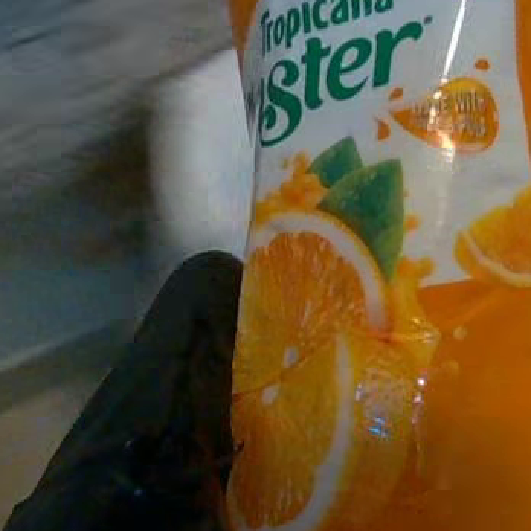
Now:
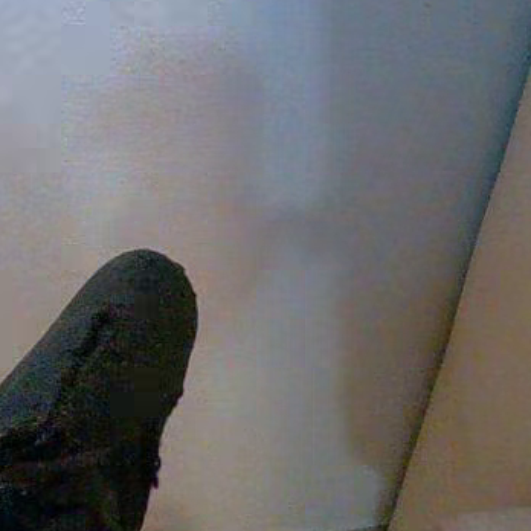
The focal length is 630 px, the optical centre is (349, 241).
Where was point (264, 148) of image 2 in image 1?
out of view
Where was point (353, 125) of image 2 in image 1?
out of view
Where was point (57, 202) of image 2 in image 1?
out of view
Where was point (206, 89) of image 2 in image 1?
out of view
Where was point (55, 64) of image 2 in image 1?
out of view
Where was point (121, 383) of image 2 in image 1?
on the gripper
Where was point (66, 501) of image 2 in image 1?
on the gripper
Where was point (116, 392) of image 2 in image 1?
on the gripper
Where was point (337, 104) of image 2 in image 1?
out of view
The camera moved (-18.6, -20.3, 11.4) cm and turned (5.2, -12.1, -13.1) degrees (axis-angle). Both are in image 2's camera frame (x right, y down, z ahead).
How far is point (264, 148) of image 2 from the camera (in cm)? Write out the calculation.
Same point in image 1: out of view, so can't triangulate
Depth by eye ≈ 28.7 cm
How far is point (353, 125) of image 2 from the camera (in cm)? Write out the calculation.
Same point in image 1: out of view, so can't triangulate
Depth by eye ≈ 28.7 cm
